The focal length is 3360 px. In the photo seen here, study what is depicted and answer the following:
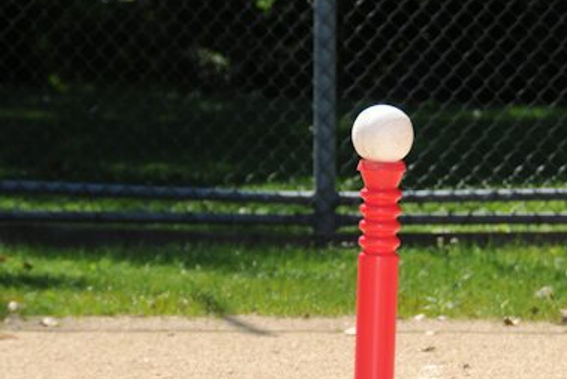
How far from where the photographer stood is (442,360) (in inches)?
444

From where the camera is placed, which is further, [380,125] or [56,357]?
[56,357]

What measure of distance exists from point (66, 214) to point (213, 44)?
11.8 metres

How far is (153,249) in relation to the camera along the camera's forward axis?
15.2m

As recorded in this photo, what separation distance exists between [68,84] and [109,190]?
14463 mm

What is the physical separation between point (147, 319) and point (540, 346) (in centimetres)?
170

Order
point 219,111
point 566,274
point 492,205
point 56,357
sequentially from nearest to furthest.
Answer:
point 56,357, point 566,274, point 492,205, point 219,111

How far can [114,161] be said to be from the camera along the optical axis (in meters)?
21.1

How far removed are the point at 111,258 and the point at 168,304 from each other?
1.88m

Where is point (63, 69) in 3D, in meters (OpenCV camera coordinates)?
(-1.92, -1.04, 29.27)

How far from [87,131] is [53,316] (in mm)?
10619

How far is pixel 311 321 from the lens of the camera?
1266 cm

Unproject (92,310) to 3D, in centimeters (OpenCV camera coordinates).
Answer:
(-73, 46, 1287)

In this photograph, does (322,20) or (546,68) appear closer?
(322,20)

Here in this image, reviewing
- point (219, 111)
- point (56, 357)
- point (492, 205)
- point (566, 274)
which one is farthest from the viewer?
point (219, 111)

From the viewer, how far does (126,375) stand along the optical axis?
1085 centimetres

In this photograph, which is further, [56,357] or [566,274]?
[566,274]

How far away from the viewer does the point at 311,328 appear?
40.7 ft

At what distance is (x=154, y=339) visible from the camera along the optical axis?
1206cm

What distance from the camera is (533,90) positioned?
2468 centimetres

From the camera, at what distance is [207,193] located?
1495cm

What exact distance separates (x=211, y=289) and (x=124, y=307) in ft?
1.80

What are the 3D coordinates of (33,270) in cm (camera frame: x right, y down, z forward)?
(-106, 34, 1429)
